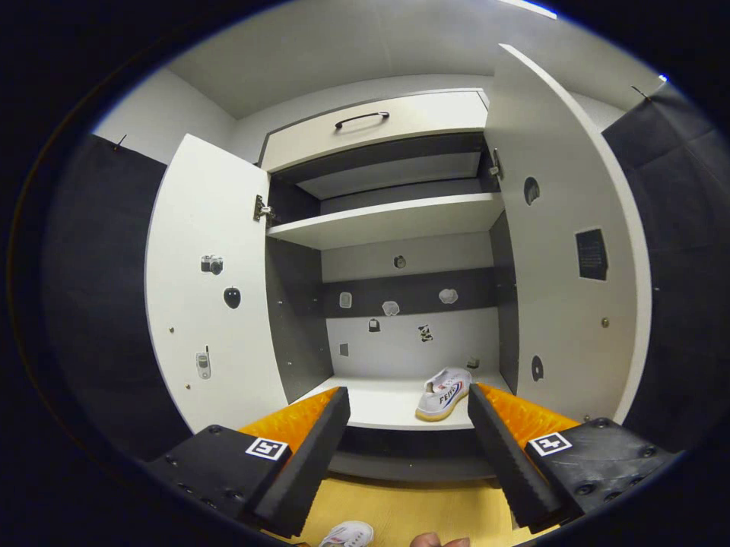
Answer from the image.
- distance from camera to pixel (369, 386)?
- 0.61 m
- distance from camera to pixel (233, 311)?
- 0.38 m
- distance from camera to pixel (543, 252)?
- 0.23 m
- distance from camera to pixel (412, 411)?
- 0.43 m
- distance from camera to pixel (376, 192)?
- 0.71 m
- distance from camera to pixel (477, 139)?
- 0.38 m
